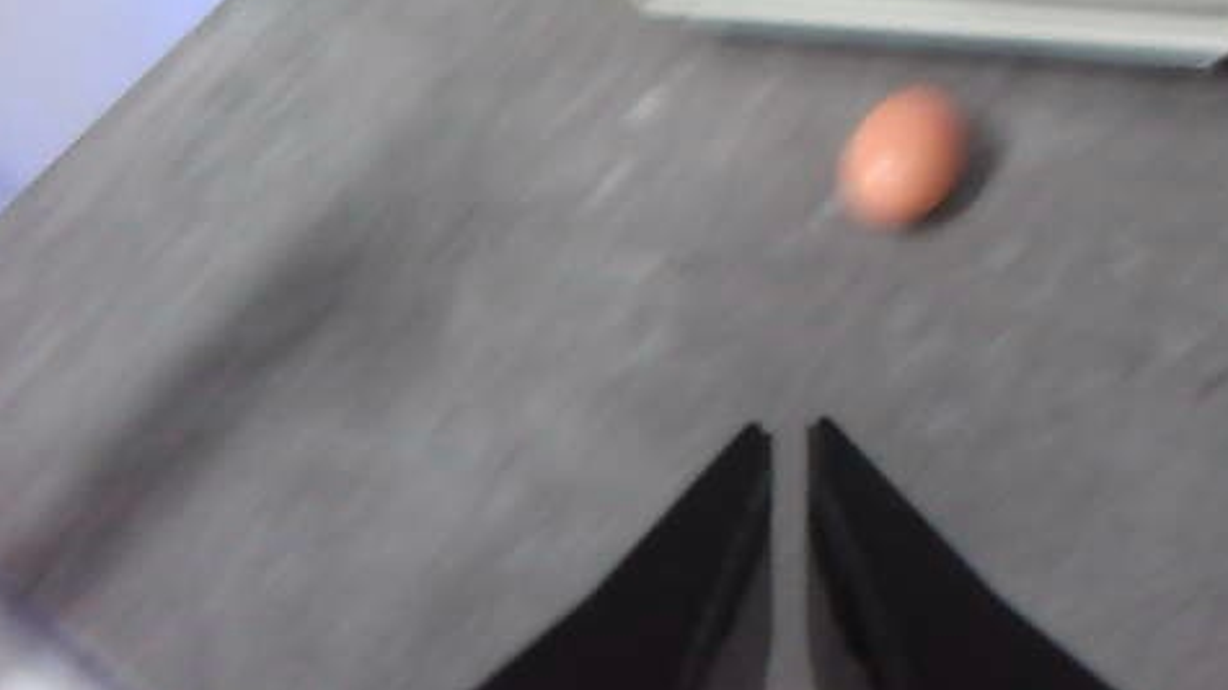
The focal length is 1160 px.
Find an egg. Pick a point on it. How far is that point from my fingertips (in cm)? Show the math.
Where the fingertips would meet: at (792, 456), depth ≈ 12.3 cm
Egg: at (903, 161), depth ≈ 43.5 cm
Forward = object depth − fingertip depth = 43.5 − 12.3 = 31.2 cm
Right of the fingertips ≈ 4.4 cm
Down from the fingertips ≈ -3.5 cm
Total distance = √(forward² + right² + down²) = √(31.2² + 4.4² + (-3.5)²) = 31.7 cm
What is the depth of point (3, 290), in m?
0.708
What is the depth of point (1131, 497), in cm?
34.9
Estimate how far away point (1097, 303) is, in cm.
39.8
